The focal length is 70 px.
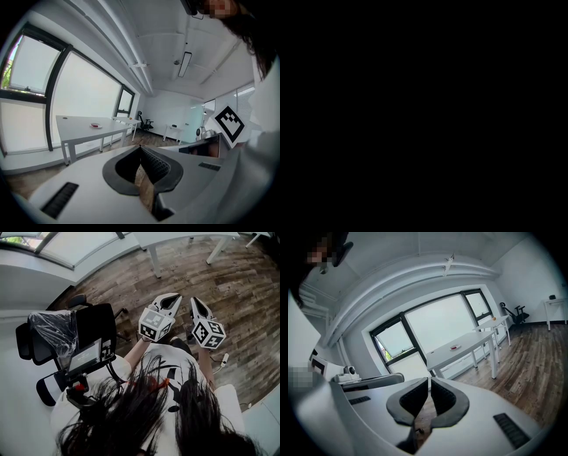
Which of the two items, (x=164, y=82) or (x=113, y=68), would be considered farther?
(x=164, y=82)

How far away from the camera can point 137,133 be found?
2.92m

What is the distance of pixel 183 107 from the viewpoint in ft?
9.18

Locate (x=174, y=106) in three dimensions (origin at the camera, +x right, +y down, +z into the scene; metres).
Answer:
(1.648, -0.280, 2.947)

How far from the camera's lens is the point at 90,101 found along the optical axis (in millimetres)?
1161

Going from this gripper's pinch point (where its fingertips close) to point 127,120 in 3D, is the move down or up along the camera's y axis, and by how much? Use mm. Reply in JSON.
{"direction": "down", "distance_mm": 172}

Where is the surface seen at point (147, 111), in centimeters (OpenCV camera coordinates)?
(39.3, -0.7, 333.8)

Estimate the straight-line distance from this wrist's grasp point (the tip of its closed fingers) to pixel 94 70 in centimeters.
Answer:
152.3

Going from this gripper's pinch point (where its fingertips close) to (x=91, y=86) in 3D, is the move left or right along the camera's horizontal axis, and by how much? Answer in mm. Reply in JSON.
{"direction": "left", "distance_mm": 957}

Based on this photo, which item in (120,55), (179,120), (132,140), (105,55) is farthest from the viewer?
(179,120)

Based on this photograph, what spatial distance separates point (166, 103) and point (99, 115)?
112.05 inches

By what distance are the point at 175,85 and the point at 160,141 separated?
8.723ft

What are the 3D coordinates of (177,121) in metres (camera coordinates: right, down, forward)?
(1.804, 0.473, 2.875)

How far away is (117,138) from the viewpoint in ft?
6.23

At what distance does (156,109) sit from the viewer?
10.543ft

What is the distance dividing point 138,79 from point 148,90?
74.5 centimetres

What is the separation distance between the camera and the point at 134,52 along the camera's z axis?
928 millimetres

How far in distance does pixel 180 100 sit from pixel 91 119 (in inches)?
133.62

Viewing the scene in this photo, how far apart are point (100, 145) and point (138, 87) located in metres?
2.05

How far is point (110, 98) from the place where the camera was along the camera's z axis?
1637mm

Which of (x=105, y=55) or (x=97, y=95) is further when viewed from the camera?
(x=97, y=95)

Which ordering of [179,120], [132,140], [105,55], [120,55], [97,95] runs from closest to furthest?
[105,55], [120,55], [97,95], [132,140], [179,120]

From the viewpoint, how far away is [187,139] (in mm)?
2684

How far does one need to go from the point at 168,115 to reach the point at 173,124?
515 mm

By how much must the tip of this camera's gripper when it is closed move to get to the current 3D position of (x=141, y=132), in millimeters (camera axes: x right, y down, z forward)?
(48, 960, 3002)

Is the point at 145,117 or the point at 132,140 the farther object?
the point at 145,117

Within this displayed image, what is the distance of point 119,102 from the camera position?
1.93 meters
